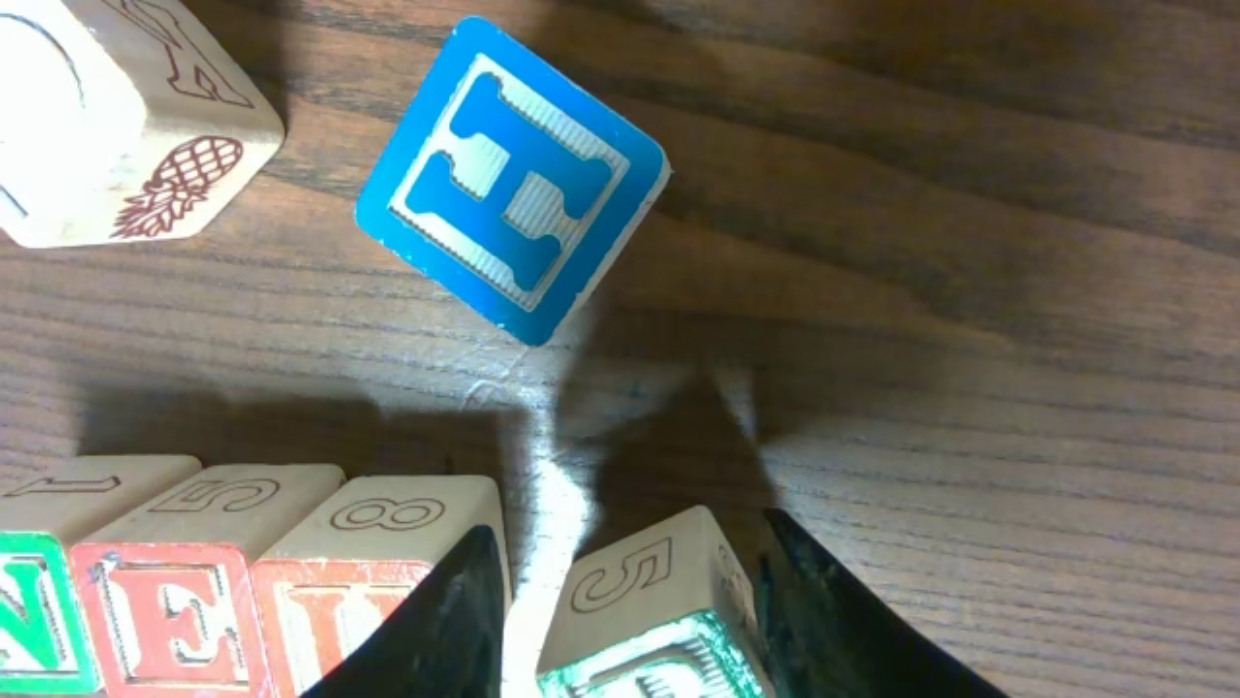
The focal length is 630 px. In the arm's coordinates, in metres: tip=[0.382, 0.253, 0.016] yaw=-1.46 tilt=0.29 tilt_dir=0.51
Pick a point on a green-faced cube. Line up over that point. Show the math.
Green-faced cube: at (651, 623)
Spot straight below the gripper: (613, 577)
Offset right in the image ~ 0.007 m
Offset up in the image ~ -0.001 m
Image right, in the arm's axes = (cos(yaw), sin(yaw)) = (cos(-1.46), sin(-1.46)) = (0.111, -0.994)
Image up, in the arm's axes = (-sin(yaw), cos(yaw)) = (0.994, 0.111)
Move = offset right * image right + offset up * image up = 0.007 * (0.111, -0.994) + (-0.001) * (0.994, 0.111) = (0.000, -0.007) m
Target = tip + move = (0.382, 0.253) + (0.000, -0.007) = (0.382, 0.246) m
Distance to move = sqrt(0.000**2 + (-0.007)**2) = 0.007 m
Lined up to begin with (within 0.02 m)? 0.007 < 0.02, so yes
